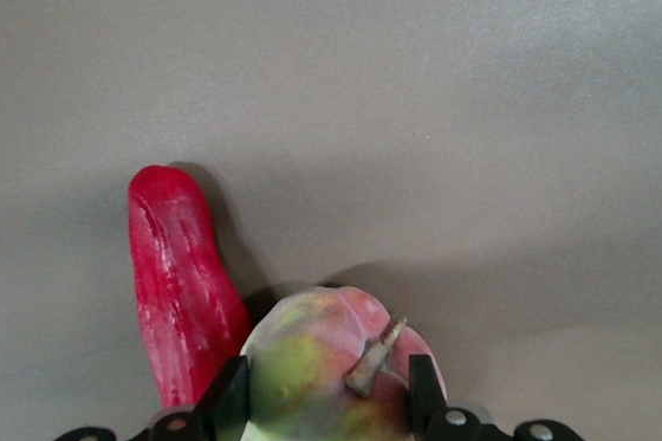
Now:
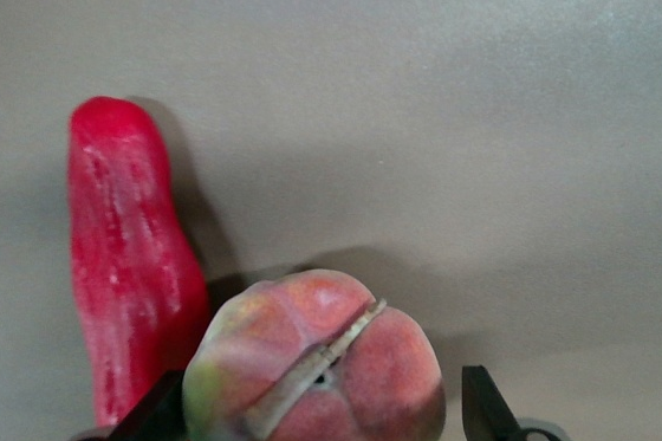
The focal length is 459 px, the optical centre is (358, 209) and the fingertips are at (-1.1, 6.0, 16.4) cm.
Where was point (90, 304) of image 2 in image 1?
[155, 342]
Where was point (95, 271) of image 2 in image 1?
[157, 314]
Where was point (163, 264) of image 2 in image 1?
[213, 303]
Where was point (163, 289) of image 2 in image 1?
[215, 325]
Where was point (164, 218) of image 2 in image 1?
[211, 263]
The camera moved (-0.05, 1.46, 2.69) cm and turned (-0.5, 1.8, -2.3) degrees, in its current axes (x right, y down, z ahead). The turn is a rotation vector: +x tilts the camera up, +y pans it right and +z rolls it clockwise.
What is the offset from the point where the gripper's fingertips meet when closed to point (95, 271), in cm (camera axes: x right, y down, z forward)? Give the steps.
In image 1: (157, 314)
Lens distortion: small
Corrected for the turn = (157, 314) rotated by (0.5, -1.8, 2.3) degrees = (136, 303)
Disparity in x = 136 - 95 = 41 px
Pixels from centre = 136 - 358 = -222 px
Depth = (focal length × move right - pixels from centre × move ahead) / disparity = (459 × (-0.05) - (-222) × 2.69) / 41 = (-22.95 - (-597.18)) / 41 = 574.23 / 41 = 14.0 cm
Right of the camera = (x - centre x) × depth / focal length = (95 - 358) × 14.0 / 459 = -8.0 cm
Down from the camera = (y - centre y) × depth / focal length = (271 - 209) × 14.0 / 459 = 1.9 cm
Offset = (right, down, depth) - fingertips = (-8.0, 1.9, 14.0) - (-1.1, 6.0, 16.4) = (-6.9, -4.1, -2.4) cm
Between the fingers? no
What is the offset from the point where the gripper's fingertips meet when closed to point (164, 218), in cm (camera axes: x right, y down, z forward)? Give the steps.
In image 1: (211, 263)
Lens distortion: small
Corrected for the turn = (211, 263) rotated by (0.5, -1.8, 2.3) degrees = (193, 253)
Disparity in y = 253 - 218 = 35 px
Pixels from centre = 253 - 209 = 44 px
Depth = (focal length × move down - pixels from centre × move ahead) / disparity = (459 × 1.46 - 44 × 2.69) / 35 = (670.14 - 118.36) / 35 = 551.78 / 35 = 15.8 cm
Right of the camera = (x - centre x) × depth / focal length = (164 - 358) × 15.8 / 459 = -6.7 cm
Down from the camera = (y - centre y) × depth / focal length = (218 - 209) × 15.8 / 459 = 0.3 cm
Offset = (right, down, depth) - fingertips = (-6.7, 0.3, 15.8) - (-1.1, 6.0, 16.4) = (-5.6, -5.7, -0.6) cm
Between the fingers? no
